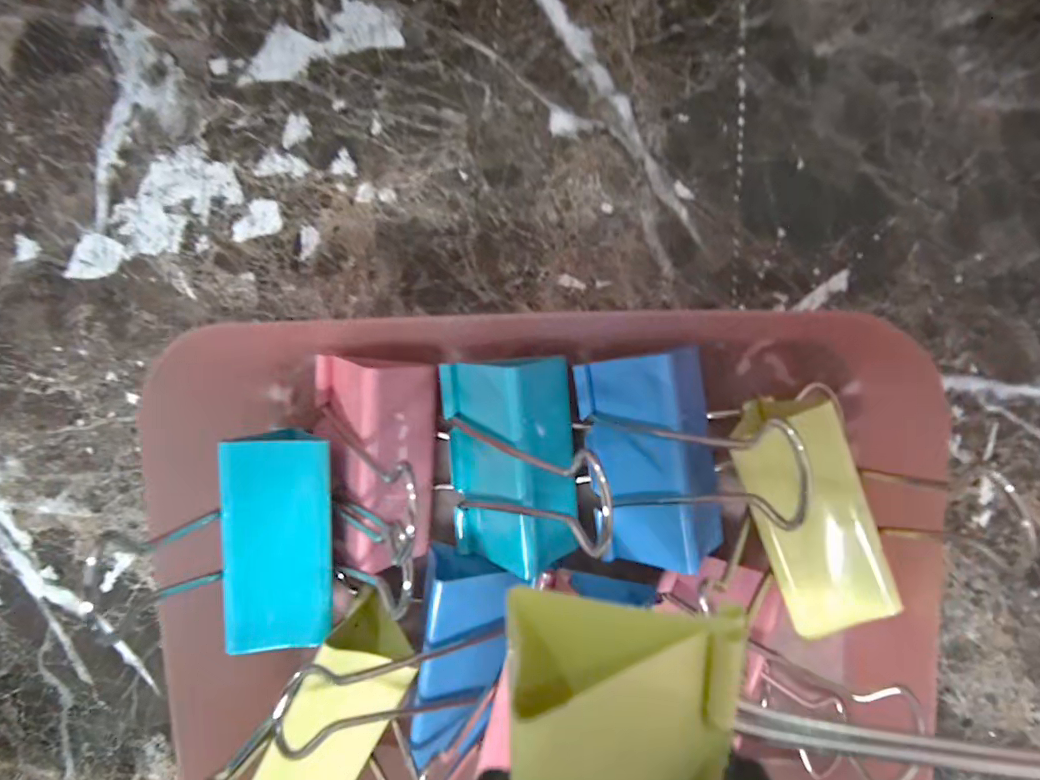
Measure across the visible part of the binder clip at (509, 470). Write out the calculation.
Actual span ≈ 4.0 cm
Edges: (451, 474), (600, 465)
Span in the image = √((600 - 451)² + (474 - 465)²) = 149 px
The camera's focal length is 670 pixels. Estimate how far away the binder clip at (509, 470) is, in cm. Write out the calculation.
Distance = focal length · actual span / span in the image = 670 · 4.0 / 149 = 18.0 cm
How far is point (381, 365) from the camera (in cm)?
17.2
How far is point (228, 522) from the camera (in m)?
0.164
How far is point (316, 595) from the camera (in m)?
0.170
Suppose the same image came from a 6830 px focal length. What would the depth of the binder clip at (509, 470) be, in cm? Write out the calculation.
Distance = focal length · actual span / span in the image = 6830 · 4.0 / 149 = 183.4 cm
